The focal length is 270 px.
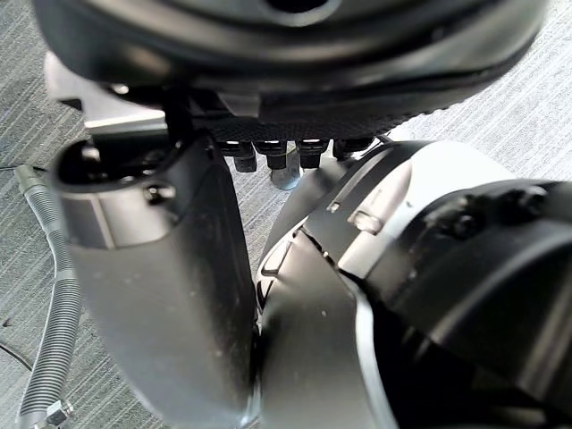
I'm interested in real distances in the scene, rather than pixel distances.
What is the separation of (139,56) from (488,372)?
0.278 ft

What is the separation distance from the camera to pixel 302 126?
8.2cm

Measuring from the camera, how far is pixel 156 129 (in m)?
0.051

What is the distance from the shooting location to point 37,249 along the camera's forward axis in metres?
0.572

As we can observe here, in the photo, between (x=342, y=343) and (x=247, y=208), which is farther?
(x=247, y=208)

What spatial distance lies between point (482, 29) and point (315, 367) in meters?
0.073

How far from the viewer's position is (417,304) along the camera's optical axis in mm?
70

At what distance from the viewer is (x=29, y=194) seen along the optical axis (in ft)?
1.799

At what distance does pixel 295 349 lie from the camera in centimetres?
7.3

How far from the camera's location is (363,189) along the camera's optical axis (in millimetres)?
99

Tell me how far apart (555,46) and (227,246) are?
846 millimetres

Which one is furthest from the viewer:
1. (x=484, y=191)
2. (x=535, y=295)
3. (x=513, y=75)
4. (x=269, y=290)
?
(x=513, y=75)

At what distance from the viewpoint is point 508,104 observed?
571 mm

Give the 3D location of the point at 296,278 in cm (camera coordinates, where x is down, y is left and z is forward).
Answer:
(2.0, -0.1, 9.1)

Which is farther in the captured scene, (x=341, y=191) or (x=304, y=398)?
(x=341, y=191)

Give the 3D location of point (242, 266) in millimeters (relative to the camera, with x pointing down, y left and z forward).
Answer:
(13, 13, 71)

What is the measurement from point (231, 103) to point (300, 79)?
16 millimetres

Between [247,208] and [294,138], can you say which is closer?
[294,138]

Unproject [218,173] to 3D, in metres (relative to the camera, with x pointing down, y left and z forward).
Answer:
(-0.010, 0.017, 0.061)

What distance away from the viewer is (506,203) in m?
0.069

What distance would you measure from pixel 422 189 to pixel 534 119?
27.96 inches

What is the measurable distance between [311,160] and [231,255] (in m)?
0.084

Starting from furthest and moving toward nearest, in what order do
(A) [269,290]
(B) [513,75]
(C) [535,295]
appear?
(B) [513,75] → (A) [269,290] → (C) [535,295]
